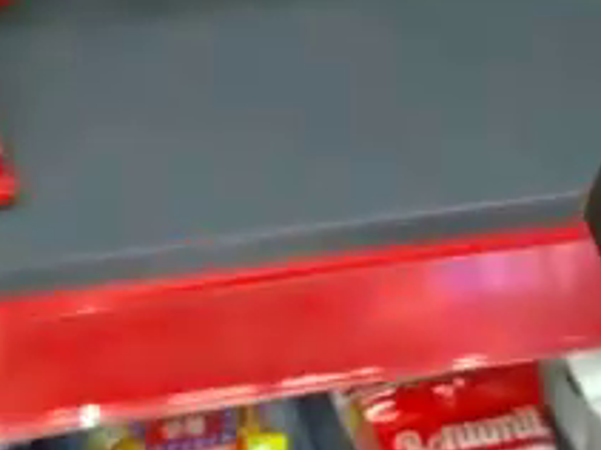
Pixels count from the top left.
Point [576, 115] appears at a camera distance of 32 centimeters.
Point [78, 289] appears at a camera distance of 25 centimeters.
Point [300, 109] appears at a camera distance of 31 centimeters.
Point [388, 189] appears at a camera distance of 28 centimeters.
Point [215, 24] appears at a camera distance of 35 centimeters.
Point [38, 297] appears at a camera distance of 25 centimeters.
